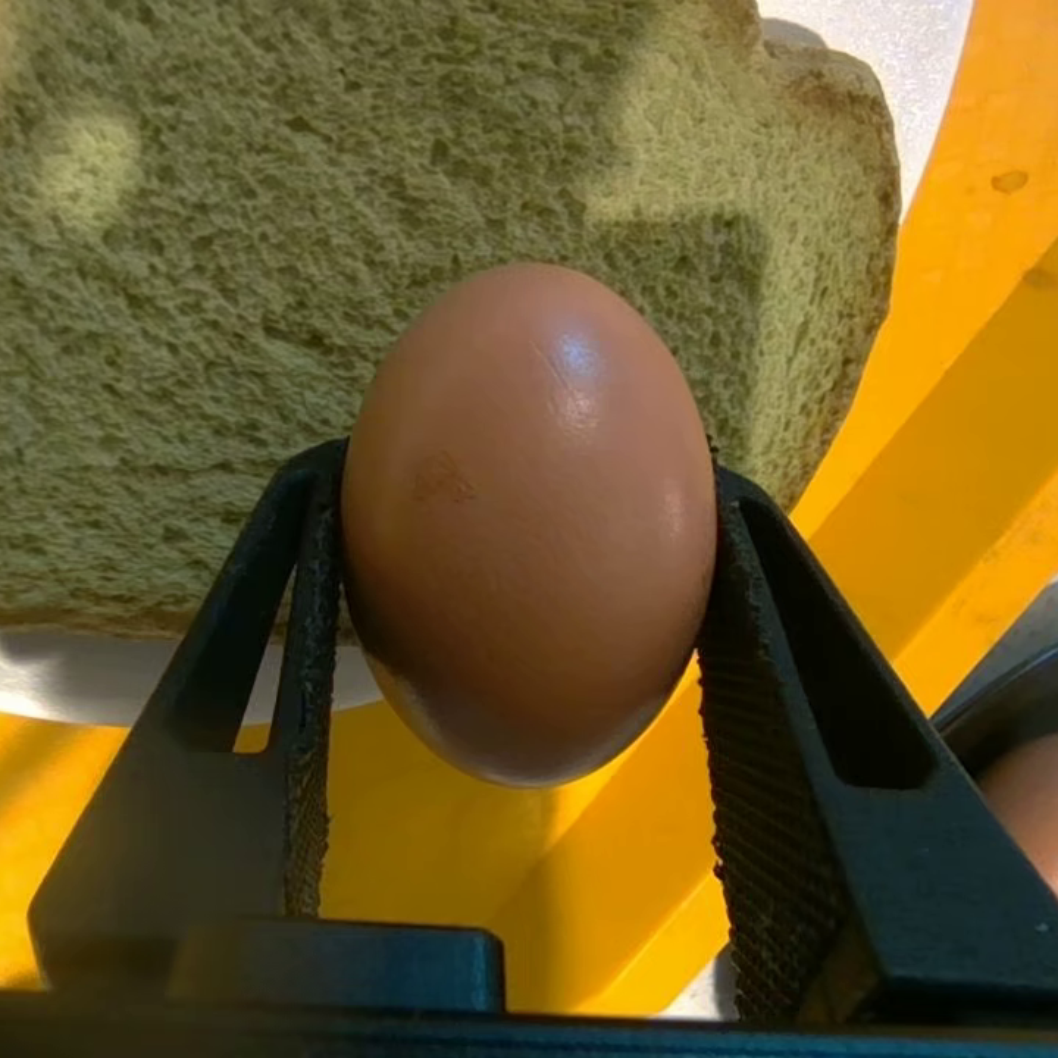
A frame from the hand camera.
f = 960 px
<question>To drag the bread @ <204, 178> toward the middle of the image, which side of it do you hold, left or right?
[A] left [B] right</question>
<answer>[B]</answer>
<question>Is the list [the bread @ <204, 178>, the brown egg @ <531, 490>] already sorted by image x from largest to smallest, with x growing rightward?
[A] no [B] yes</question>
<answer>[A]</answer>
